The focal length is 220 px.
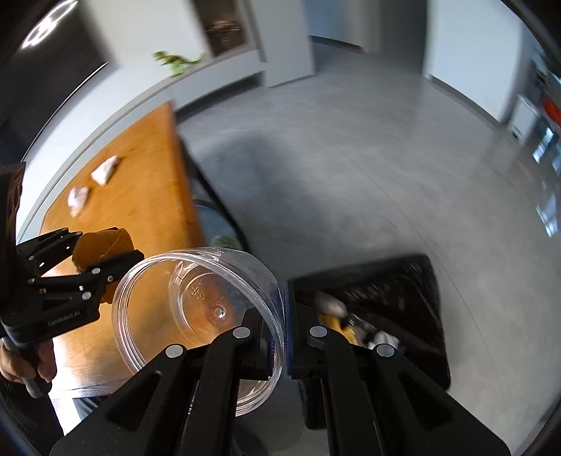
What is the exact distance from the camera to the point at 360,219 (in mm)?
670

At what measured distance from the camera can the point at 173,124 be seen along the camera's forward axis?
0.41m

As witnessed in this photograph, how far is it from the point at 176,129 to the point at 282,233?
44.9 cm

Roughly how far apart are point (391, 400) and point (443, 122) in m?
1.35

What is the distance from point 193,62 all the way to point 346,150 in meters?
1.16

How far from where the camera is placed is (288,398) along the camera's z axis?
1.551 feet

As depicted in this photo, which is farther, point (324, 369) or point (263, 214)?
point (263, 214)

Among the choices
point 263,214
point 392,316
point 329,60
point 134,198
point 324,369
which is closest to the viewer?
point 324,369

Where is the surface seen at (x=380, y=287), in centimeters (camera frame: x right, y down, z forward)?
(26.2, 13.7, 51.2)

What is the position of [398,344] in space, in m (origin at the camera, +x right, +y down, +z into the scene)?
(0.286, 0.264, 0.416)

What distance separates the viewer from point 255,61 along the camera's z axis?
1014 millimetres

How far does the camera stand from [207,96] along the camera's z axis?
132.8 cm

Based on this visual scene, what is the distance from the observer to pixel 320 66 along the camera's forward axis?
130.0cm

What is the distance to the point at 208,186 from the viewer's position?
0.56m

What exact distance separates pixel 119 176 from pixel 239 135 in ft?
2.52

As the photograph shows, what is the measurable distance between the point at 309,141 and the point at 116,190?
781mm

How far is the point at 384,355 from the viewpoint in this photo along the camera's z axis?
61 mm

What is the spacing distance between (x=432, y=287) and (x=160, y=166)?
0.57 m

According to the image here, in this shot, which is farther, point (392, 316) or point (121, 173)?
point (392, 316)

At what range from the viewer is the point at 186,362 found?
62mm

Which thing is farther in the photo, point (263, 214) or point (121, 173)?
point (263, 214)

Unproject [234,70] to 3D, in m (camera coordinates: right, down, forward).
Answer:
(-0.290, -1.015, 1.021)

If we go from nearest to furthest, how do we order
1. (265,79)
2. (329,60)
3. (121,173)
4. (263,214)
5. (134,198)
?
(134,198) < (121,173) < (263,214) < (265,79) < (329,60)
